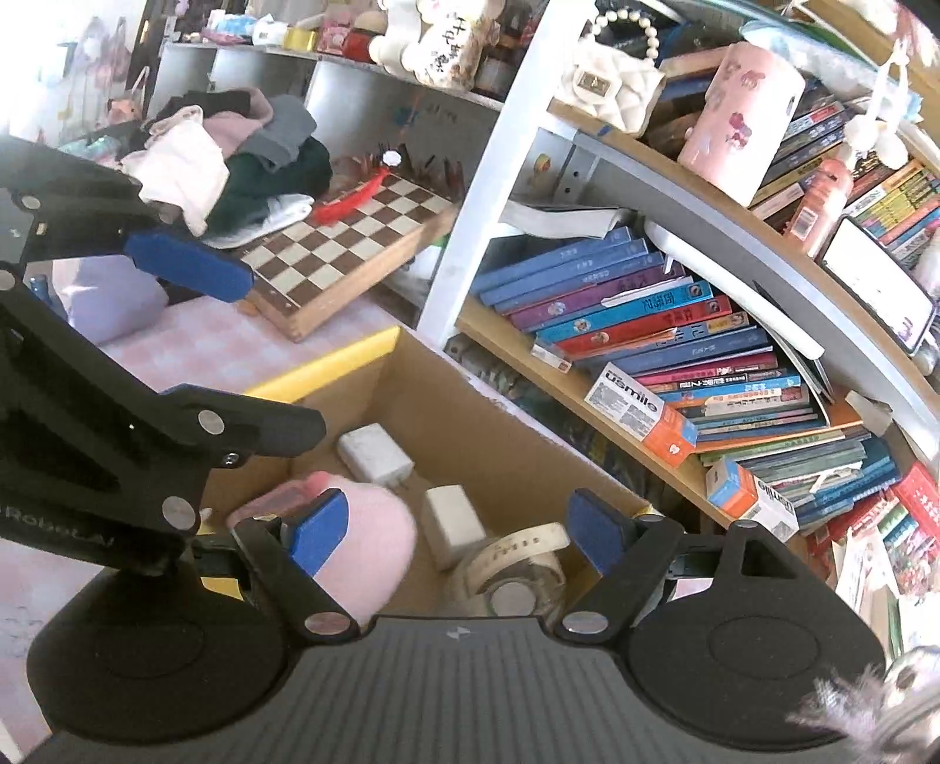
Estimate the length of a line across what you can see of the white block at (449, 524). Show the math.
Real size ~ 4.2 cm
Edges: (426, 534), (476, 513)
Apparent size = sqrt((476 - 426)**2 + (534 - 513)**2) = 54 px
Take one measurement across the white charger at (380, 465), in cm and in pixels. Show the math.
Real size ~ 6.0 cm
Edges: (350, 431), (398, 485)
Apparent size = sqrt((398 - 350)**2 + (485 - 431)**2) = 72 px
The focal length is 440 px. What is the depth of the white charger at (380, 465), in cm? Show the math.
Distance = focal length * real size / apparent size = 440 * 6.0 / 72 = 36.7 cm
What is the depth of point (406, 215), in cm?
51.9
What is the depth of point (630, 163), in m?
0.453
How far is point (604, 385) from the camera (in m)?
0.490
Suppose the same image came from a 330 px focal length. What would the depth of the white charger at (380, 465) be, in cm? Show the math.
Distance = focal length * real size / apparent size = 330 * 6.0 / 72 = 27.5 cm
